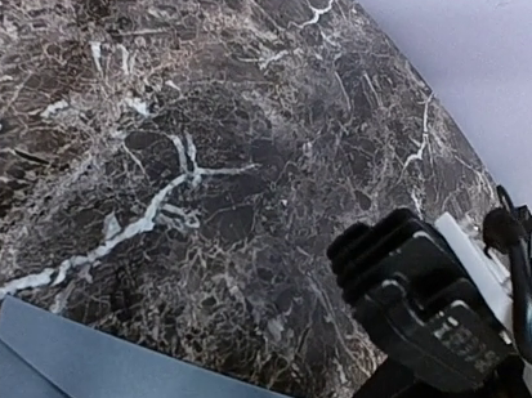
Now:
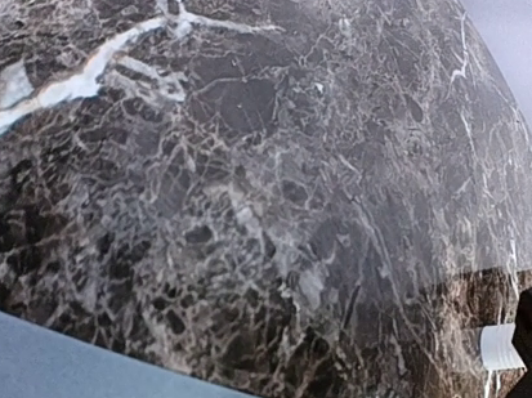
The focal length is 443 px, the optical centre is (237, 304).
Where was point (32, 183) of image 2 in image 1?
[126, 278]
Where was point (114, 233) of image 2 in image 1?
[166, 302]
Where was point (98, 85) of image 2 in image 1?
[153, 223]
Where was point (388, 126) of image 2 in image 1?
[337, 219]
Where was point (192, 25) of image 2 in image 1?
[202, 176]
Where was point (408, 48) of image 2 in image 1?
[363, 150]
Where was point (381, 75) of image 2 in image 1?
[335, 180]
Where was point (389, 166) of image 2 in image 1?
hidden
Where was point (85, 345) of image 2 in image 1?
[153, 355]
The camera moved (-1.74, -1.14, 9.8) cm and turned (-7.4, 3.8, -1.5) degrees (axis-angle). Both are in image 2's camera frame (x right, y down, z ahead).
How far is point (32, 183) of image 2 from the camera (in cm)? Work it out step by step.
In image 1: (126, 278)
Lens distortion: too large to triangulate
Depth ≈ 8.3 cm
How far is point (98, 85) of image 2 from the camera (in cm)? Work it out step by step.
In image 1: (153, 223)
Lens distortion: too large to triangulate
Depth ≈ 9.5 cm
